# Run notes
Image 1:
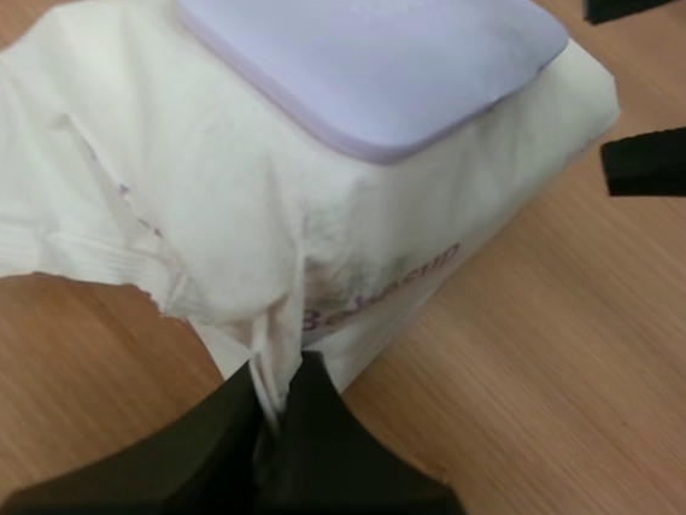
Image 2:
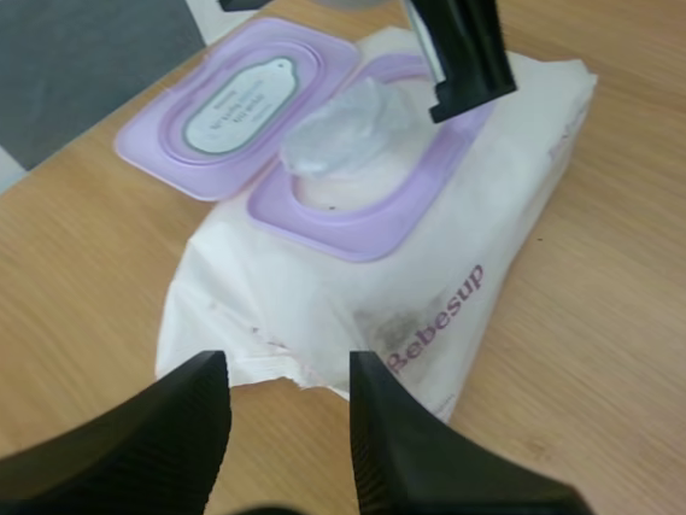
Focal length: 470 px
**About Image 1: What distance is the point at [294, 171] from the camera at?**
Approximately 8.9 cm.

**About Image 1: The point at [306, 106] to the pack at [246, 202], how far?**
It comes to 2.2 cm.

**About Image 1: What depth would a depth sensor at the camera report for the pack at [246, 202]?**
Looks like 8.7 cm.

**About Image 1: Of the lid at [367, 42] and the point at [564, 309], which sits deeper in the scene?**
Probably the point at [564, 309].

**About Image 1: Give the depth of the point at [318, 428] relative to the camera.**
I'd say 7.5 cm.

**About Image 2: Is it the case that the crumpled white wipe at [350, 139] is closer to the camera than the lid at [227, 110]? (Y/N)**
Y.

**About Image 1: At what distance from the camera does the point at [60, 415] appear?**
Depth: 12.5 cm.

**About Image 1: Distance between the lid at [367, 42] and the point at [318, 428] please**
About 8.1 cm apart.

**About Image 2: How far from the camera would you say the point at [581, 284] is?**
Somewhere near 22.4 cm.

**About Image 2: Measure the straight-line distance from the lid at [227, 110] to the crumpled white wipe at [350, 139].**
Close to 6.7 cm.

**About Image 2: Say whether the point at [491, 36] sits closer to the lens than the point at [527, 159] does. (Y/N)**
Y.

